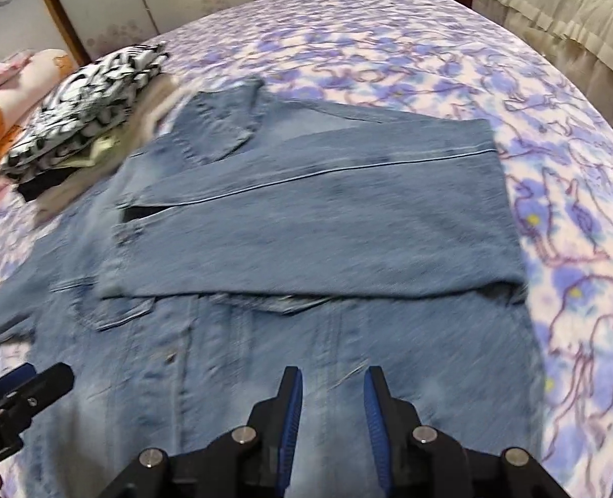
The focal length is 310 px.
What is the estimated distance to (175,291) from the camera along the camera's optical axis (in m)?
0.265

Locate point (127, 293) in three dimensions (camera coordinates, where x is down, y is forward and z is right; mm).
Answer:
(39, 278, -184)

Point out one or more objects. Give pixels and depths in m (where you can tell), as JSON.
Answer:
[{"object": "pink pillow", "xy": [3, 114]}, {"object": "jacket", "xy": [332, 261], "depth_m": 0.254}]

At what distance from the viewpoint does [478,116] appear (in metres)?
0.311

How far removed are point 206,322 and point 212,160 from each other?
207mm

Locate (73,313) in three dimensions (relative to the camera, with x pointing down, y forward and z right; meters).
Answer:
(0.061, 0.280, -0.274)

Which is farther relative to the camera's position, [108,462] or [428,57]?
[428,57]

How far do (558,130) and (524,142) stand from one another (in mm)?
83

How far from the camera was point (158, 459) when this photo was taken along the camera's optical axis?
6.0cm

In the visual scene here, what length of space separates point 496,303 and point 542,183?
6.30 inches

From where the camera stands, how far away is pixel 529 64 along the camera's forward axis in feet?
1.234

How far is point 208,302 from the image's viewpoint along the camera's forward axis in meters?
0.253

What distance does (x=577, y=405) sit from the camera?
0.466 ft

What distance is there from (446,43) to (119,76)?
1.852 feet

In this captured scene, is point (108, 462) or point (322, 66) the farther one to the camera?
point (322, 66)

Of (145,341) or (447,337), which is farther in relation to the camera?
(145,341)

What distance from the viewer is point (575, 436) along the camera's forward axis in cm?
13.0

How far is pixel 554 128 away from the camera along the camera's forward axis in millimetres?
285
